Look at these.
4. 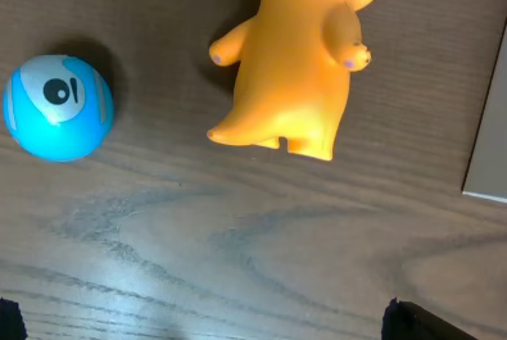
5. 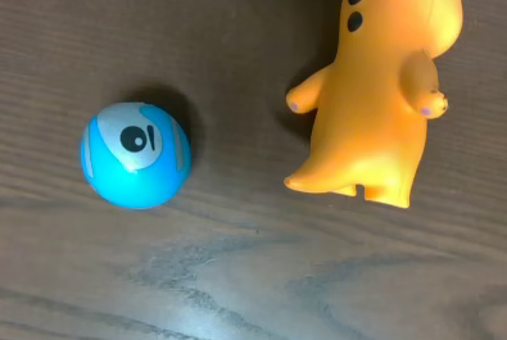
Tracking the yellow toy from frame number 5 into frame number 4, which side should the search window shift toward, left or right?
left
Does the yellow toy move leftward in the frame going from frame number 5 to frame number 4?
yes
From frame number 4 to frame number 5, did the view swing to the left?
yes
